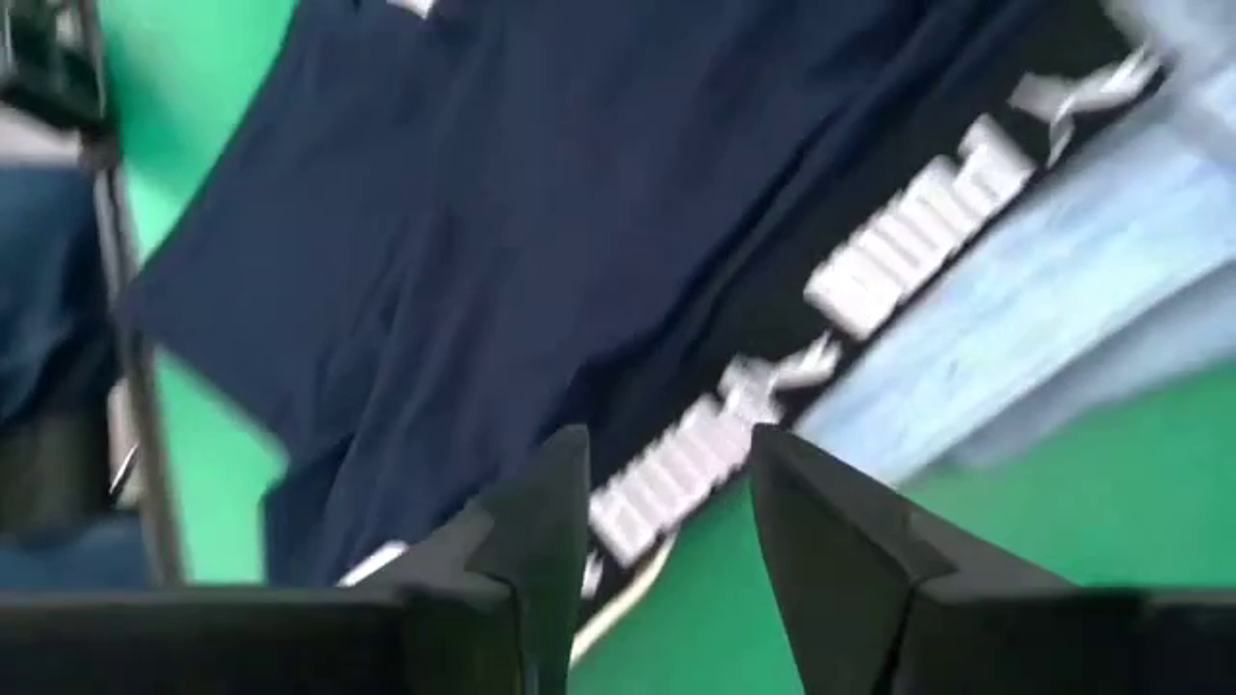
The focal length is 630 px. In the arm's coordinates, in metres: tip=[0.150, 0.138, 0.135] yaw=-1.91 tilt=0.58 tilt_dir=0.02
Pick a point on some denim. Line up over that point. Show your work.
Denim: pixel (1117, 238)
Going straight down, the gripper lands at: (721, 461)
Offset right in the image ~ 0.127 m
Offset up in the image ~ 0.069 m
Image right, in the arm's axes = (cos(yaw), sin(yaw)) = (cos(-1.91), sin(-1.91)) = (-0.333, -0.943)
Image up, in the arm's axes = (-sin(yaw), cos(yaw)) = (0.943, -0.333)
Move = offset right * image right + offset up * image up = 0.127 * (-0.333, -0.943) + 0.069 * (0.943, -0.333) = (0.023, -0.143) m
Target = tip + move = (0.150, 0.138) + (0.023, -0.143) = (0.173, -0.005) m
Distance to move = sqrt(0.023**2 + (-0.143)**2) = 0.145 m
Lined up before the move (within 0.02 m)? 0.145 >= 0.02, so no
